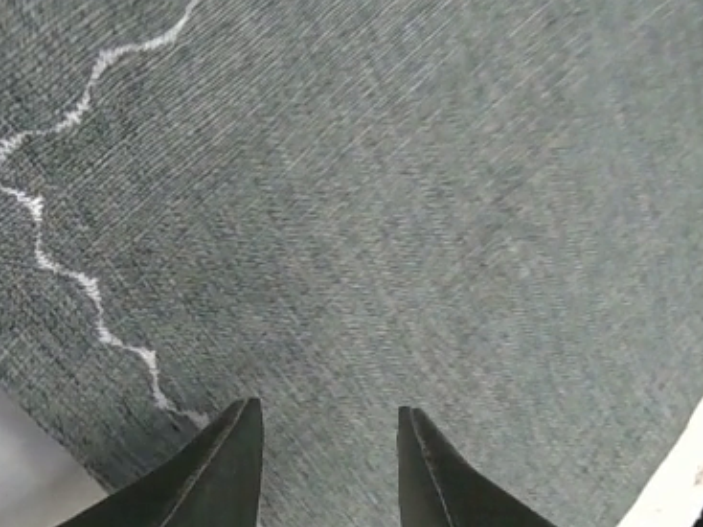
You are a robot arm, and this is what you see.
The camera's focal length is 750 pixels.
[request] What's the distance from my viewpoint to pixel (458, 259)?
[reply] roughly 19.6 centimeters
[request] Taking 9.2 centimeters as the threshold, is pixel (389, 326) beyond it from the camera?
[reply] yes
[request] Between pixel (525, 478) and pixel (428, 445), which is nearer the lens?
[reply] pixel (428, 445)
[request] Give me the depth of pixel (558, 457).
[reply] roughly 23.8 centimeters
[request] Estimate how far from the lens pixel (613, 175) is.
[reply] roughly 22.4 centimeters
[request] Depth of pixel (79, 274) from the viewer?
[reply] roughly 14.0 centimeters
